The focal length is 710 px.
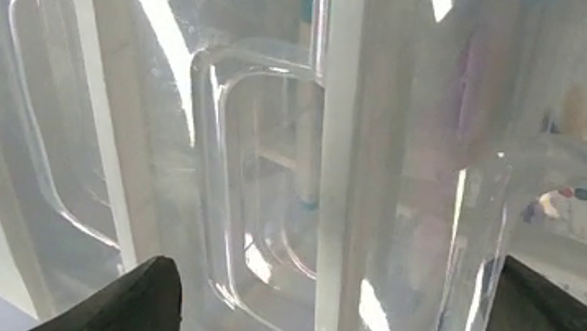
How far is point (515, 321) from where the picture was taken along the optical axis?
11.6 centimetres

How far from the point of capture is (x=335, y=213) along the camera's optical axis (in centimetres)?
14.2

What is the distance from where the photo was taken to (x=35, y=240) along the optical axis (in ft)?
0.817

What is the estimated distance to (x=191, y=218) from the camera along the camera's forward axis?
195mm

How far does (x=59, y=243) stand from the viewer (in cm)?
24.8

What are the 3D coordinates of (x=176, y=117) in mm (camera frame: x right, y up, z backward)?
(-29, 12, -183)

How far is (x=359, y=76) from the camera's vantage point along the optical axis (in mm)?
123

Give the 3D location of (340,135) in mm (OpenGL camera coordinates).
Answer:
(9, 6, -131)

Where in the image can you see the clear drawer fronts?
(256, 107)

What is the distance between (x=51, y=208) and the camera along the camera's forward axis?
24.1 centimetres

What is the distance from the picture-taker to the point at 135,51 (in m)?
0.171
